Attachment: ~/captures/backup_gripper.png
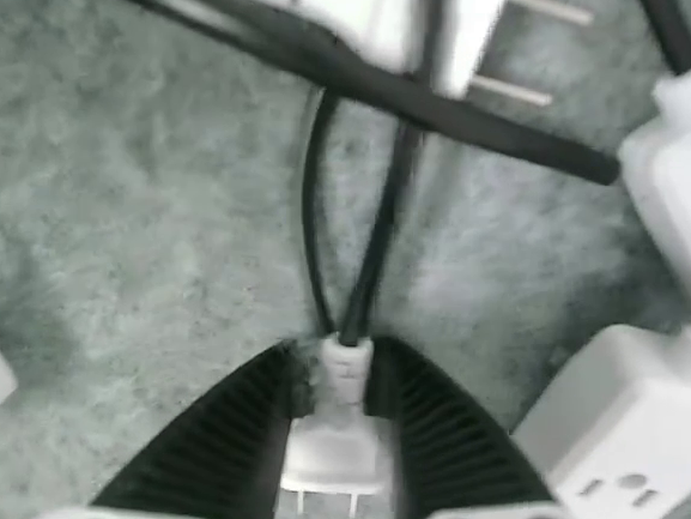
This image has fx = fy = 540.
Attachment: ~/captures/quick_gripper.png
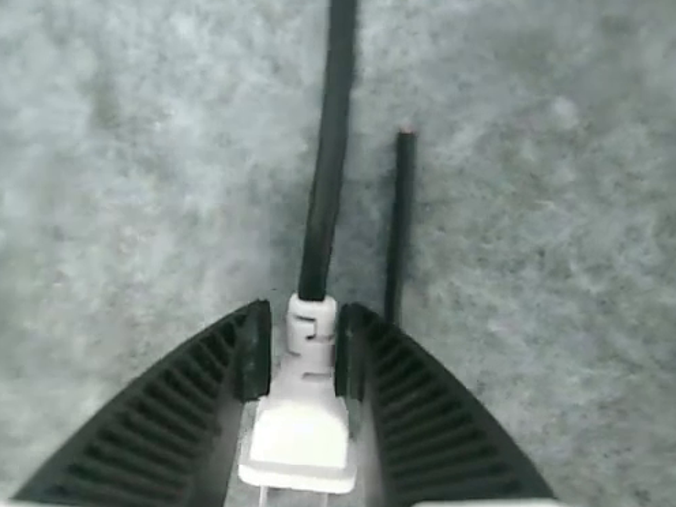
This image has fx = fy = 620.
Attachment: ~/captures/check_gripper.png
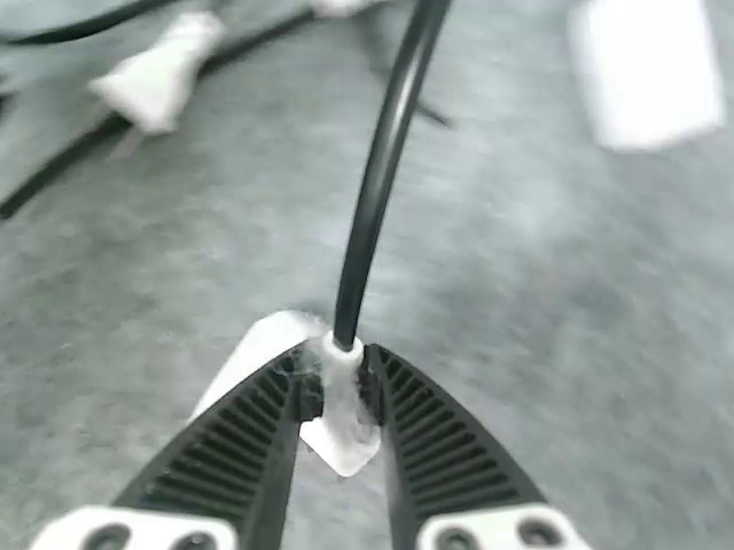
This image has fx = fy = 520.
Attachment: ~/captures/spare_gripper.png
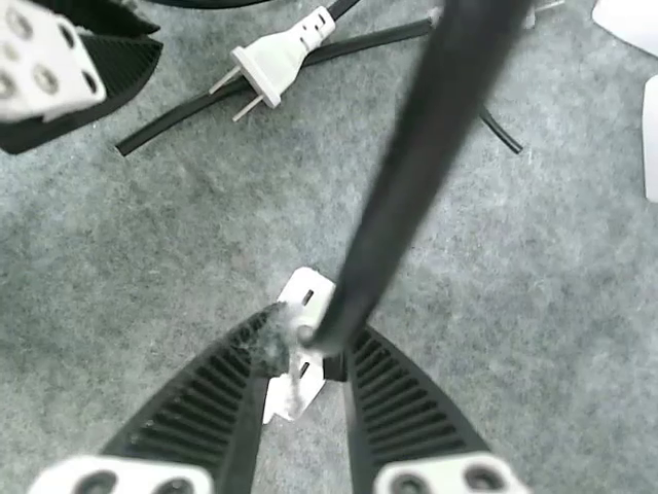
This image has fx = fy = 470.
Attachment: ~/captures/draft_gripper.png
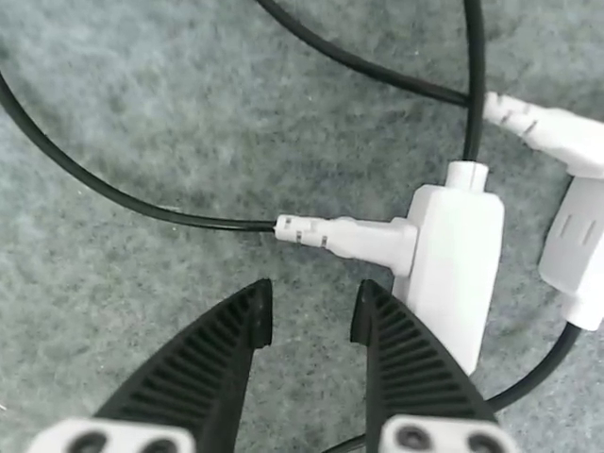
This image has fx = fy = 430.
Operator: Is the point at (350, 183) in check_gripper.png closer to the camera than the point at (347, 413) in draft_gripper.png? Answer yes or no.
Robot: no
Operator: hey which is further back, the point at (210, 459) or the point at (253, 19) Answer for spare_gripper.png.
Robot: the point at (253, 19)
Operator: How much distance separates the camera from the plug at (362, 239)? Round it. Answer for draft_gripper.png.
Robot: 5 in
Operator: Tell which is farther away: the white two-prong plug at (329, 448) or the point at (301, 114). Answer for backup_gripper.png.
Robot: the white two-prong plug at (329, 448)
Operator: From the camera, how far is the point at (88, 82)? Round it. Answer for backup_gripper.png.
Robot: 4 in
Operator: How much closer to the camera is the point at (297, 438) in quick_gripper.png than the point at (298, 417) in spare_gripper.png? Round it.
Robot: 2 in
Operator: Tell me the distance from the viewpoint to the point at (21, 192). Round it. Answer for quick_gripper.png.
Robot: 5 in
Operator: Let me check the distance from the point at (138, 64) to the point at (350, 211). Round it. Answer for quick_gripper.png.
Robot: 2 in
